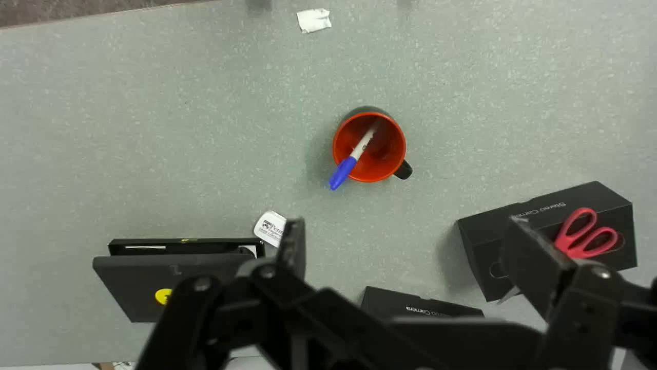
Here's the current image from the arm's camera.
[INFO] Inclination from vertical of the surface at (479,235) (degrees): 8 degrees
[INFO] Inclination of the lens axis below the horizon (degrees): 66 degrees
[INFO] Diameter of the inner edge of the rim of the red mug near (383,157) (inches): 3.3 inches
